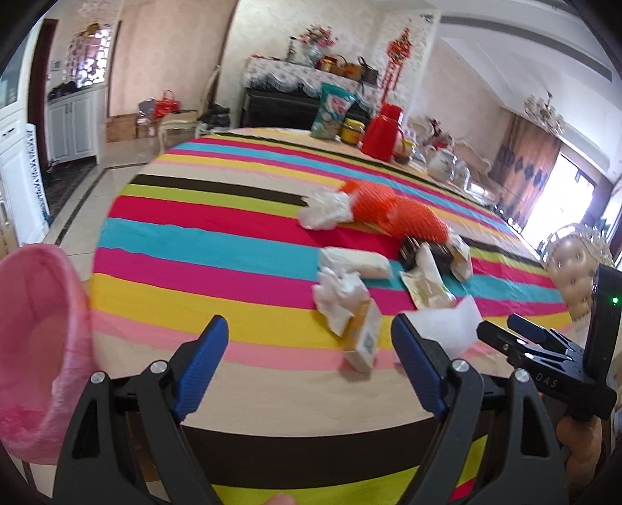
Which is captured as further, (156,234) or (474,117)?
(474,117)

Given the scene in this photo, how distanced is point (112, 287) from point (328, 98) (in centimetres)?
88.4

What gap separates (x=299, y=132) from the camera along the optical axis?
0.888 meters

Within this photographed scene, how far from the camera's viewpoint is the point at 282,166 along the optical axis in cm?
53.5

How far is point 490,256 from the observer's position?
0.469 metres

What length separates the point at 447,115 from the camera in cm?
319.8

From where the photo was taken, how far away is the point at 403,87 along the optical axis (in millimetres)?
1992

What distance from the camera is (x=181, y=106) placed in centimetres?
285.7

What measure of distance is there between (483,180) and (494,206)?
63.1 cm

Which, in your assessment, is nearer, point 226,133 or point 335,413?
point 335,413

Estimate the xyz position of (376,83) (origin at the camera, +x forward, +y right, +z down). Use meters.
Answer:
(2.234, 0.799, -2.050)

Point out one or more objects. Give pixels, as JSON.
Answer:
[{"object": "pink-lined bin", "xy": [35, 350]}]

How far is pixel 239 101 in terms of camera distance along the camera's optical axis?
2.103 m

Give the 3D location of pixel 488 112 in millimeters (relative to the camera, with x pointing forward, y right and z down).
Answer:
(3271, 3752, -2996)

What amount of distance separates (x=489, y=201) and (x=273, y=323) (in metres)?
5.024

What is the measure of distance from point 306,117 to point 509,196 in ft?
14.532

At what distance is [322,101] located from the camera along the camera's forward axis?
0.771 metres

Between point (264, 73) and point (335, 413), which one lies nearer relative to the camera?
point (335, 413)
